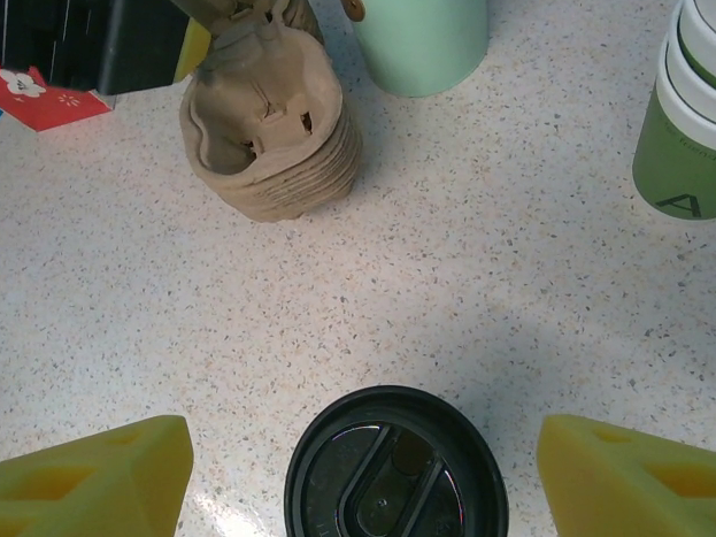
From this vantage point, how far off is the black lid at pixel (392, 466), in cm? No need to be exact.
17 centimetres

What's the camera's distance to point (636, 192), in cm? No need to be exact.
29 centimetres

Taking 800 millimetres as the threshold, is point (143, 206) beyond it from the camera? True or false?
false

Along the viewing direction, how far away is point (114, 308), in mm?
389 millimetres

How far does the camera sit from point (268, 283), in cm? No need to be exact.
35 centimetres

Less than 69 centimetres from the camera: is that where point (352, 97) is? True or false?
true

